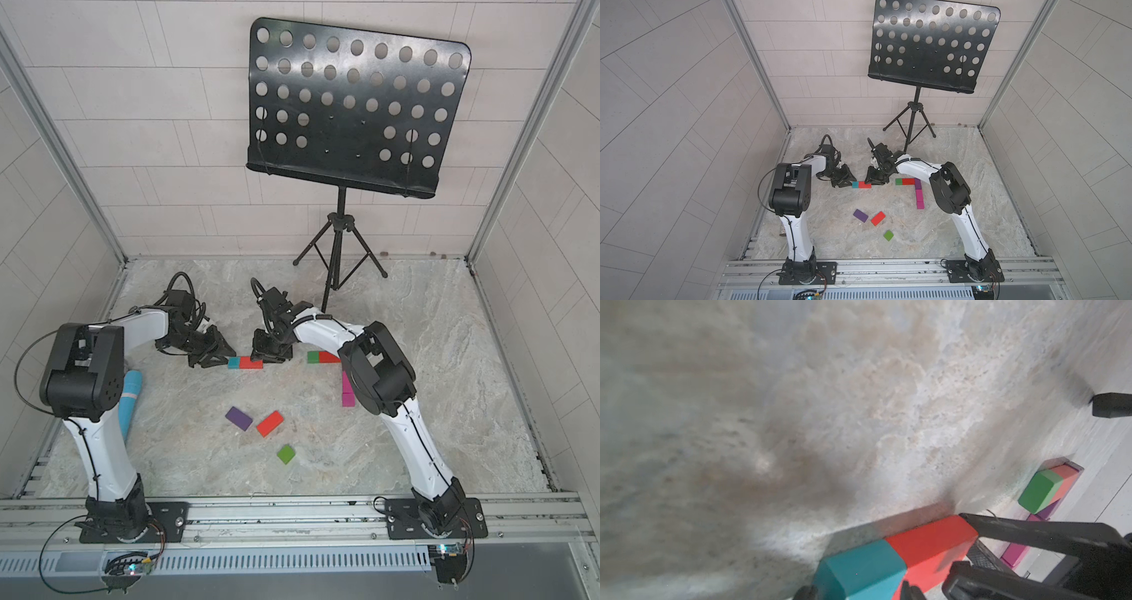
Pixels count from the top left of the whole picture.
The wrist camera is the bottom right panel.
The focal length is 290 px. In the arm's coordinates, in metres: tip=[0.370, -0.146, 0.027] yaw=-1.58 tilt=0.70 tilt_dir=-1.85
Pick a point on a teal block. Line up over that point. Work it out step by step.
Teal block: at (858, 572)
Spot straight below the gripper: (861, 596)
Offset right in the picture: about 0.003 m
Offset up in the picture: about 0.004 m
Picture right, in the arm's axes = (cos(yaw), sin(yaw)) = (cos(-1.58), sin(-1.58)) = (-0.009, -1.000)
Picture up, in the arm's axes = (-sin(yaw), cos(yaw)) = (1.000, -0.009)
Move = offset right * picture right + offset up * picture up = 0.003 * (-0.009, -1.000) + 0.004 * (1.000, -0.009) = (0.004, -0.003) m
New position = tip + move = (0.370, -0.146) + (0.004, -0.003) = (0.374, -0.149) m
Distance to move = sqrt(0.004^2 + (-0.003)^2) = 0.005 m
Lined up before moving (within 0.02 m)? 0.005 < 0.02, so yes
